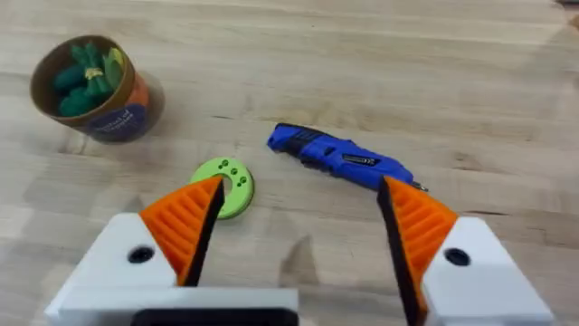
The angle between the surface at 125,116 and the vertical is 2°.
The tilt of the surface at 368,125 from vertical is 90°.
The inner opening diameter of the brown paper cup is 0.123 m.
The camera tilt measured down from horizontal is 70°.
